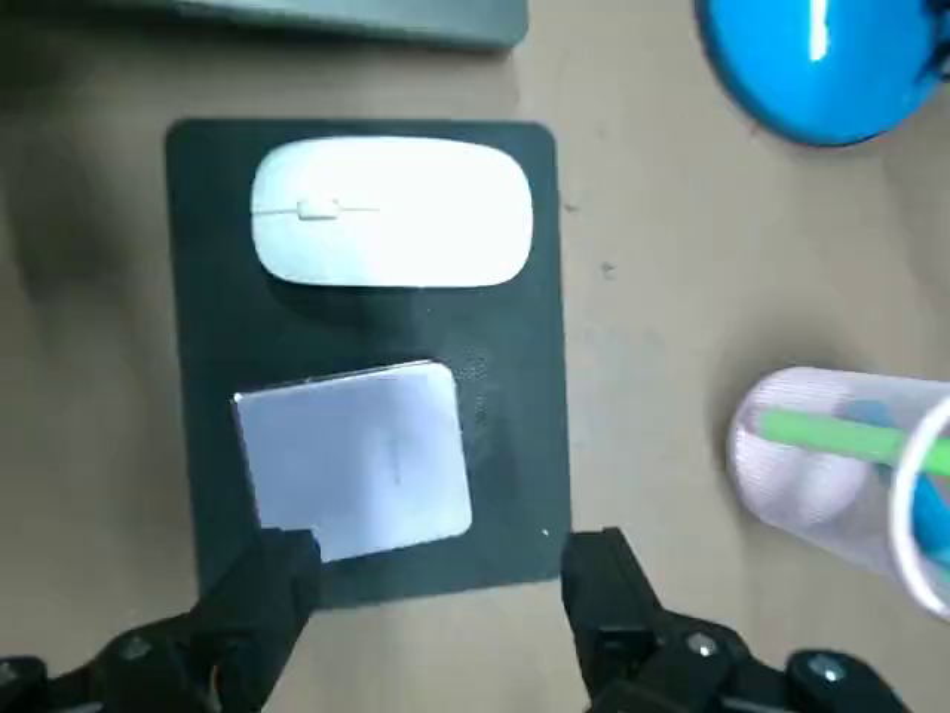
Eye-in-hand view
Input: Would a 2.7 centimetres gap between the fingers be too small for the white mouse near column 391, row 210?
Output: Yep
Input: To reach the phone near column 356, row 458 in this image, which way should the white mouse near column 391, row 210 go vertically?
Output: Down
